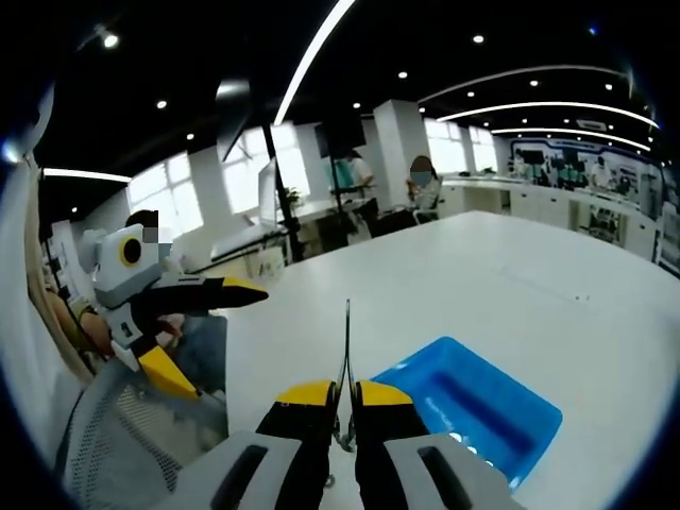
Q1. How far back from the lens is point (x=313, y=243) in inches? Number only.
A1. 109.8

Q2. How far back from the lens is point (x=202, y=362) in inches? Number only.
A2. 25.3

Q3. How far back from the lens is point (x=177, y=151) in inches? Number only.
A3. 112.4

